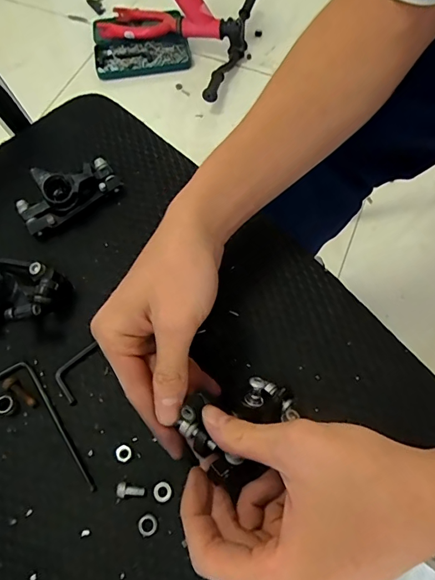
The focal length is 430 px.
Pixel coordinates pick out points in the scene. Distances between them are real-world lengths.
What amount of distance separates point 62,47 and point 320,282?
1.525m

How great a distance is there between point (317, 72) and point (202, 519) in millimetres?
275

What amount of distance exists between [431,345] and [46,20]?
1468 millimetres

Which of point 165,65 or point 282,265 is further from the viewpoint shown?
point 165,65

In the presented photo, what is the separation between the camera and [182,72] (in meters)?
1.096

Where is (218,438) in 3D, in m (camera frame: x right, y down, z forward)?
(0.001, 0.081, 0.237)

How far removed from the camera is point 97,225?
36.6cm

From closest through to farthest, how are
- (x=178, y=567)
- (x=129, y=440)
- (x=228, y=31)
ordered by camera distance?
1. (x=178, y=567)
2. (x=129, y=440)
3. (x=228, y=31)

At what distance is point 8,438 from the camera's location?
30.1 centimetres

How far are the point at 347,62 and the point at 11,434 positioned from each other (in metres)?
0.343

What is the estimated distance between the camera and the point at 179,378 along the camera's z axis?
0.247 meters

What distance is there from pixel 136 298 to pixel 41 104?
3.271 ft

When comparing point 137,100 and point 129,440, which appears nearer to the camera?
point 129,440

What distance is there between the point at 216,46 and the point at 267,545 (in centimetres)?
116.7

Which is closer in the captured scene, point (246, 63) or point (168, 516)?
point (168, 516)

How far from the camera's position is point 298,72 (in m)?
0.285

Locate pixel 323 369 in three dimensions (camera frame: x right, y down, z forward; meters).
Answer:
(0.077, 0.059, 0.318)

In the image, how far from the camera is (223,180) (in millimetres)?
265

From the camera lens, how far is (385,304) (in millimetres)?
835

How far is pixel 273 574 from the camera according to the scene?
183 millimetres

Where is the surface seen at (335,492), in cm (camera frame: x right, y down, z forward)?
(5.2, 8.9, 19.2)

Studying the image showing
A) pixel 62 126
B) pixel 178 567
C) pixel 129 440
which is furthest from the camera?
pixel 62 126

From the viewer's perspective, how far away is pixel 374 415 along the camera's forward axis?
300 mm
